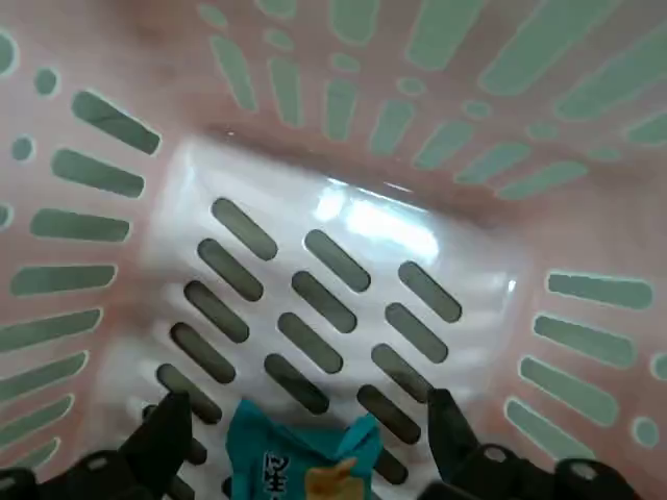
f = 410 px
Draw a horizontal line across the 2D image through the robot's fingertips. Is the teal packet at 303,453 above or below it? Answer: below
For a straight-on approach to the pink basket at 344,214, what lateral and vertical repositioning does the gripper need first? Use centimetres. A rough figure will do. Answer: right 1, up 7
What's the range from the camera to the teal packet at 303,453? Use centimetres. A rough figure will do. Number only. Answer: 14
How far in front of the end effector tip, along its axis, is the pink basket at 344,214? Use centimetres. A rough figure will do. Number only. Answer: 2
